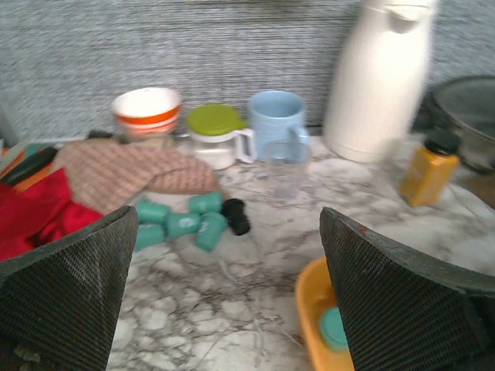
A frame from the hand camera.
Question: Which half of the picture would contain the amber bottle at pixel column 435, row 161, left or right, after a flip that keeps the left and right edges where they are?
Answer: Right

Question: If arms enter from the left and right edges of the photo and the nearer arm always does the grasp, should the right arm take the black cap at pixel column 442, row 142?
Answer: Yes

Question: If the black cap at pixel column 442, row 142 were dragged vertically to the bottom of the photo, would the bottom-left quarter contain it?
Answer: No

